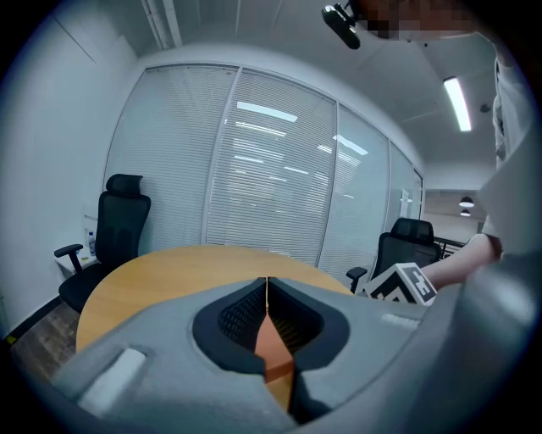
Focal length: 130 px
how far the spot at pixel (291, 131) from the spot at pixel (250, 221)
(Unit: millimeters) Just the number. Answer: 899
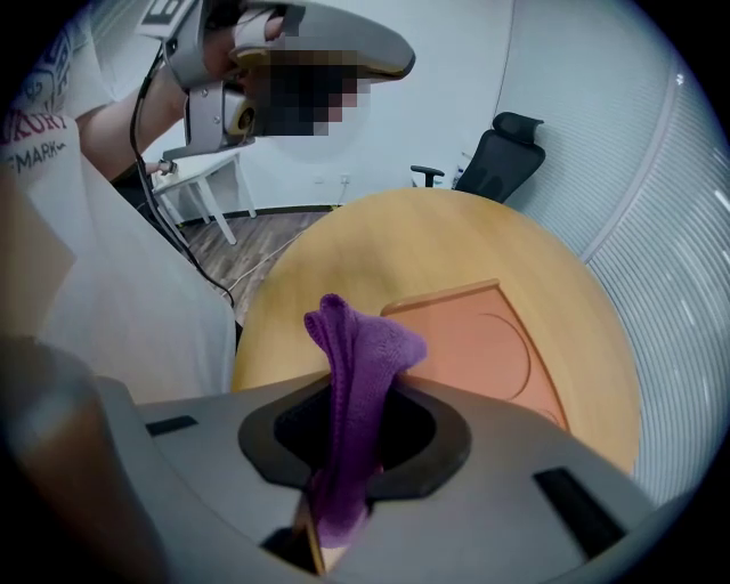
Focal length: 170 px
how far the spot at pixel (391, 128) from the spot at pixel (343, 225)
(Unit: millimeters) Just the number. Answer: 1485
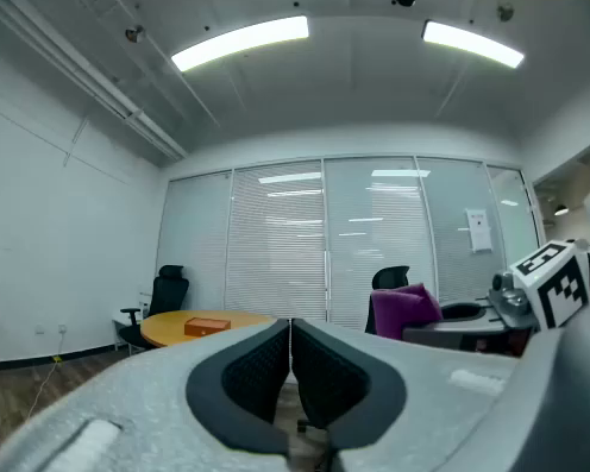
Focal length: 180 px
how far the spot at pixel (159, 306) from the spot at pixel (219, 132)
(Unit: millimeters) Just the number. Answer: 2515
